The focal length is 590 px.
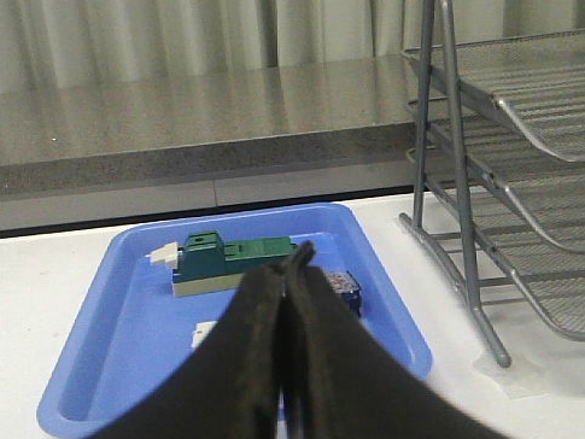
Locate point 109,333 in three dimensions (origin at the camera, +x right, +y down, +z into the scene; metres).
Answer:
(-0.155, 0.096, 0.509)

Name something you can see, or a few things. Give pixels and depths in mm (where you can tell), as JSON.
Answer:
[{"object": "blue tray", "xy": [124, 329], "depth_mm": 521}, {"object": "rack", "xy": [547, 173]}, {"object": "green block", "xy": [233, 261], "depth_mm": 560}]

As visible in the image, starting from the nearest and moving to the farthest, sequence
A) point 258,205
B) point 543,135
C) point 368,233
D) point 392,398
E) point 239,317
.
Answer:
point 392,398
point 239,317
point 543,135
point 368,233
point 258,205

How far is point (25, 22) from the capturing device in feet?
4.037

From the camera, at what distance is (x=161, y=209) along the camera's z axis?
0.763 meters

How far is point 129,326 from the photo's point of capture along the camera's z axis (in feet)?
1.729

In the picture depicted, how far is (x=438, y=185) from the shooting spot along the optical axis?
589 millimetres

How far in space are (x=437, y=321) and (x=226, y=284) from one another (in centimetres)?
19.5

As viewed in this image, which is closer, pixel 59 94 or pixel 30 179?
pixel 30 179

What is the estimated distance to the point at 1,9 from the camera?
3.948 ft

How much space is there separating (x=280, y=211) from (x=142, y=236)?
0.154 metres

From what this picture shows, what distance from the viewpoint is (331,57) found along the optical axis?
1256mm

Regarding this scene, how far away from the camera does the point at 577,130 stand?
42.2 cm

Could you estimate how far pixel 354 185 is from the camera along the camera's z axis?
0.771 metres

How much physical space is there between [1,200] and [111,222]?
0.440ft

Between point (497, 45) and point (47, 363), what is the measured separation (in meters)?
0.565

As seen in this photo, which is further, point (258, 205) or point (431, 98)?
point (258, 205)

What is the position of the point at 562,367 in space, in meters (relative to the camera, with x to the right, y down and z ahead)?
(0.191, 0.103, 0.435)
